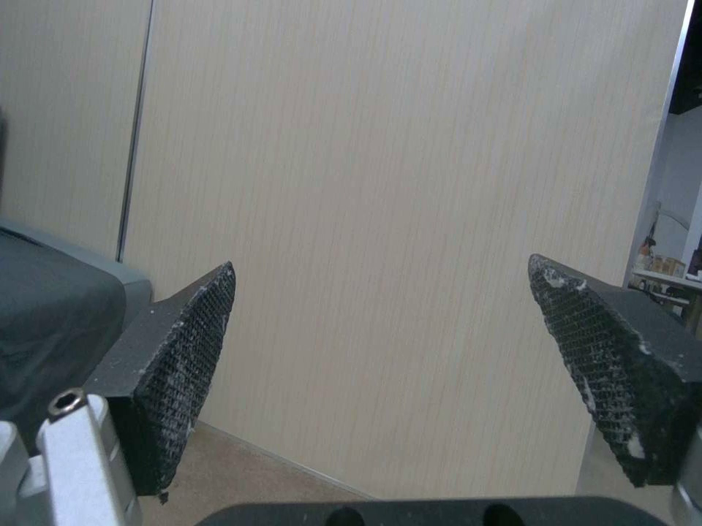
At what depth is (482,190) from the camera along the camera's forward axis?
788 millimetres

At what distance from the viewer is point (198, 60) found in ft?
2.938

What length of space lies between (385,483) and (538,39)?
87.6cm

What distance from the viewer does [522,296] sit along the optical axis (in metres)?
0.796

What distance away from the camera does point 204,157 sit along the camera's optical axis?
930 mm

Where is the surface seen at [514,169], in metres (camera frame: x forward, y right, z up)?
(0.767, 0.349, 0.157)

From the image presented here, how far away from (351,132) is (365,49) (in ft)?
0.466

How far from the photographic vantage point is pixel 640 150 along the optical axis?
70.5 centimetres

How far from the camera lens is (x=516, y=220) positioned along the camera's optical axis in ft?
2.548

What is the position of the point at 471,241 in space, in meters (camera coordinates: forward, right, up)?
(0.810, 0.270, 0.043)

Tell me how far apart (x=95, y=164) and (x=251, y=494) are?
80.2 cm

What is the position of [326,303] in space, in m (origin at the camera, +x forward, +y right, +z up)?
(0.918, -0.066, -0.071)

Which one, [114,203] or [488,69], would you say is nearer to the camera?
[488,69]

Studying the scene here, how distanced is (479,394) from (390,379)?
21.7 cm

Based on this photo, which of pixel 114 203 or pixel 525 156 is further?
pixel 114 203

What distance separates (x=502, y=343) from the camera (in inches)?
32.61

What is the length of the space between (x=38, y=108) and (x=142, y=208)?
375 mm

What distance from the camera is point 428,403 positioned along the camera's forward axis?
898 mm

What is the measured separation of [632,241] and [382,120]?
1.847 feet

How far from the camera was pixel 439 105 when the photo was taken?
31.08 inches
